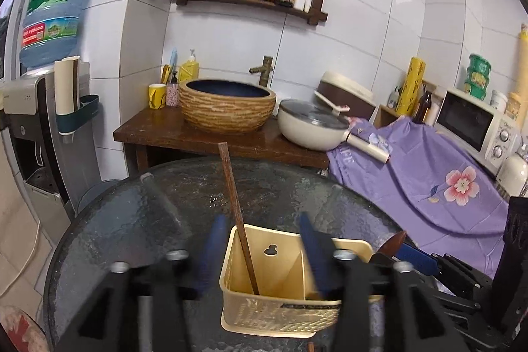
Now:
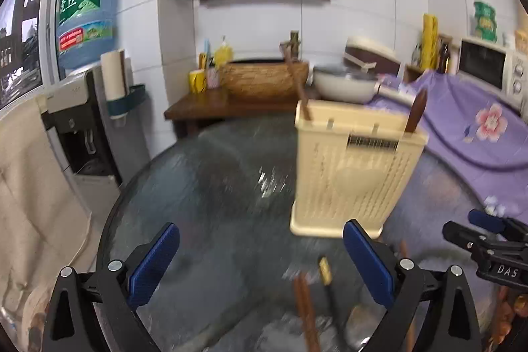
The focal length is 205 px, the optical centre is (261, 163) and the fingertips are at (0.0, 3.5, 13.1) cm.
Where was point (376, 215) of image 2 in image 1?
[311, 328]
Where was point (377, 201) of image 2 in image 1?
[310, 323]
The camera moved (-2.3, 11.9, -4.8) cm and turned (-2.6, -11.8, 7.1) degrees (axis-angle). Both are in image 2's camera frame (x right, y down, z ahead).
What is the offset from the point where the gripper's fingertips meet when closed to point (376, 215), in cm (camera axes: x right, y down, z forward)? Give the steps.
In image 1: (311, 328)
Lens distortion: too large to triangulate
Estimated depth ≈ 22.4 cm
Right of the camera ≈ 14.5 cm
Down from the camera ≈ 6.6 cm
From the fingertips = (right, down, depth) - fingertips = (14.5, 6.6, 22.4) - (0.0, 3.5, 13.1) = (14.5, 3.1, 9.3) cm
Would closing now pinch that exact spot? no
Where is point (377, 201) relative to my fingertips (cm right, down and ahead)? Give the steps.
In image 1: (310, 323)
Lens distortion: too large to triangulate
Estimated depth ≈ 20.9 cm
Right of the camera ≈ 13.4 cm
Down from the camera ≈ 4.4 cm
From the fingertips = (right, down, depth) - fingertips = (13.4, 4.4, 20.9) - (0.0, 3.5, 13.1) = (13.4, 0.9, 7.8) cm
Would closing now pinch that exact spot? no
